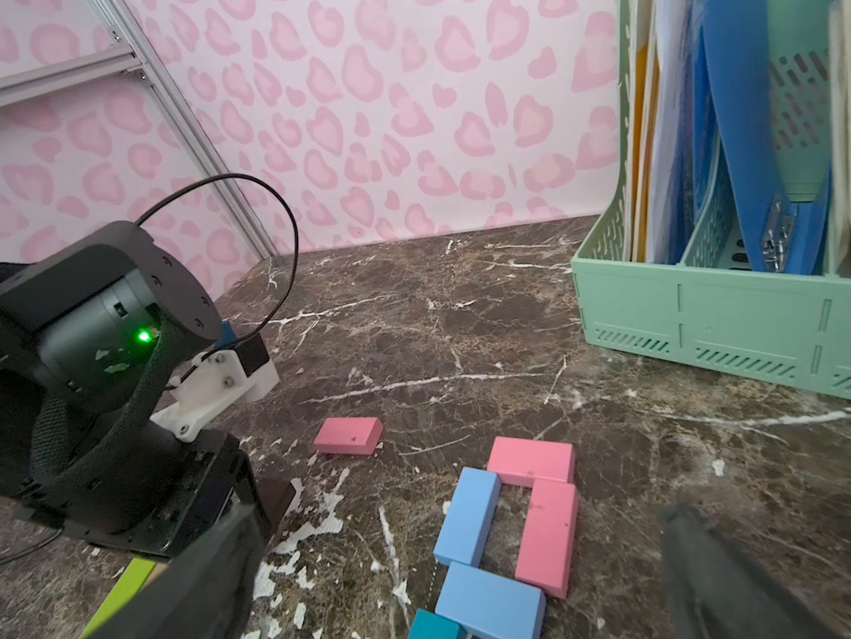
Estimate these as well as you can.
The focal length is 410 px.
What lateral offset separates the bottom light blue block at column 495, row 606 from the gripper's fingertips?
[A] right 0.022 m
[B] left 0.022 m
[A] right 0.022 m

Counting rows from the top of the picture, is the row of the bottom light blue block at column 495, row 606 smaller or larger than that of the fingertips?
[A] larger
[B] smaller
[A] larger

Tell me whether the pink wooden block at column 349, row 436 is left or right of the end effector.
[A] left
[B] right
[A] left

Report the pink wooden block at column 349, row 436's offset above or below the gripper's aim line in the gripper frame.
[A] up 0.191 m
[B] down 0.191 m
[B] down 0.191 m

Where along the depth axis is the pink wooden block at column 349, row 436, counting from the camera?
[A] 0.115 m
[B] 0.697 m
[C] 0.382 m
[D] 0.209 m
[C] 0.382 m

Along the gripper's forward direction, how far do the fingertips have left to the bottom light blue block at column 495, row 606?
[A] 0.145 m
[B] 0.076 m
[B] 0.076 m

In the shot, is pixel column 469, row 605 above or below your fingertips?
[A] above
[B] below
[B] below

